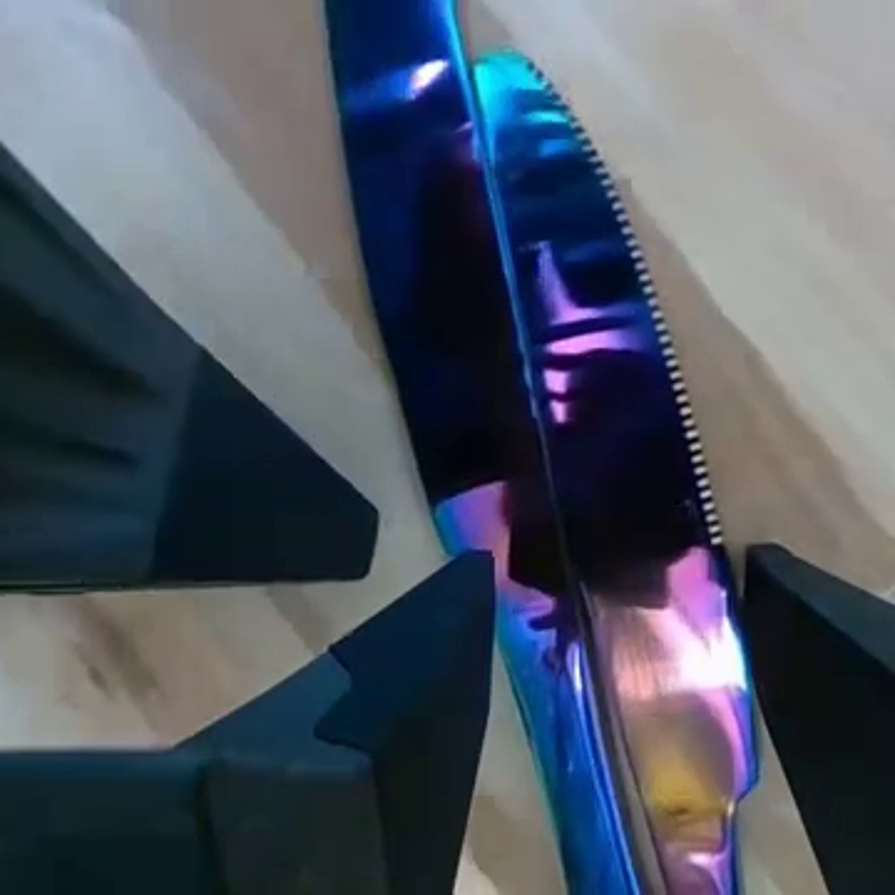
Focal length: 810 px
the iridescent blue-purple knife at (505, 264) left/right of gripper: Left.
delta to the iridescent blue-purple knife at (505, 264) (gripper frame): Left: 1.6 cm / up: 4.1 cm / forward: 1.0 cm.
